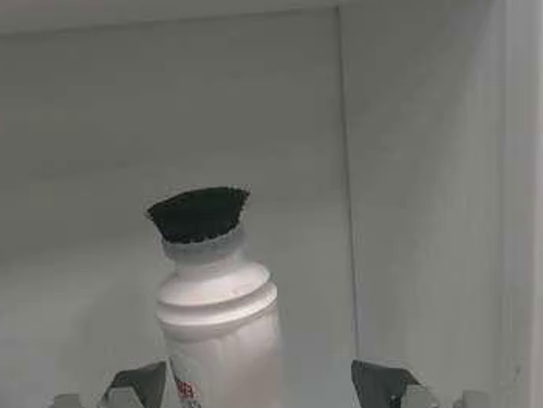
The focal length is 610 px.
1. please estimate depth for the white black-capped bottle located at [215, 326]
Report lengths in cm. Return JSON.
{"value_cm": 18.1}
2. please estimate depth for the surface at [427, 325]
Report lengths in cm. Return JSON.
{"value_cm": 24.5}
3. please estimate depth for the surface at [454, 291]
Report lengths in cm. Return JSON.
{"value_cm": 22.7}
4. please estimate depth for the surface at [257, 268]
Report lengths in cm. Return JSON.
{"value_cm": 19.6}
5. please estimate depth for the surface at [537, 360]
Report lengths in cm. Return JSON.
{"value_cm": 19.7}
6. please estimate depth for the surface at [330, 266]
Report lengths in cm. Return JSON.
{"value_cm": 28.9}
